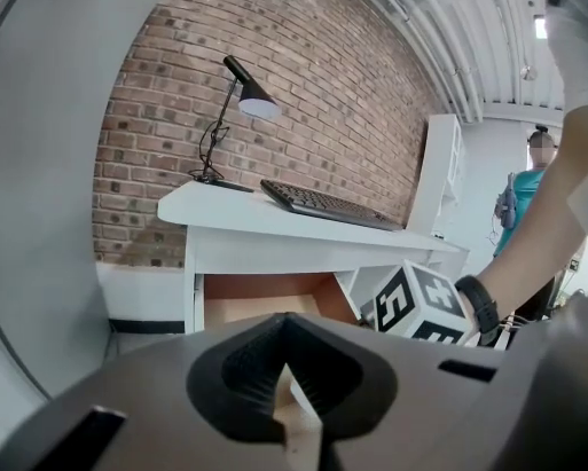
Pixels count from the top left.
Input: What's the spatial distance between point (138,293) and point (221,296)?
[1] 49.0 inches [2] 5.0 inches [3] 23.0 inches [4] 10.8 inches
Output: 3
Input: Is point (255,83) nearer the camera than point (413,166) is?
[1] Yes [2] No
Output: 1
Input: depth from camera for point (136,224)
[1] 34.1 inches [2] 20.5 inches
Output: 2
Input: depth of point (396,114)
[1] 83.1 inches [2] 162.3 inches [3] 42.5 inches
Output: 3
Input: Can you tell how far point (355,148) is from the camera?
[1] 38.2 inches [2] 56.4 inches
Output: 1
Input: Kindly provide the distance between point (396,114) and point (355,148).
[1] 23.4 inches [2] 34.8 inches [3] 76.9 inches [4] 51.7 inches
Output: 1
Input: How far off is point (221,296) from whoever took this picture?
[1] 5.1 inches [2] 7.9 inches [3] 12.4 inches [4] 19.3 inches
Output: 3
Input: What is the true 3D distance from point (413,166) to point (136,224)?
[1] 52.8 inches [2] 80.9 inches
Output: 2
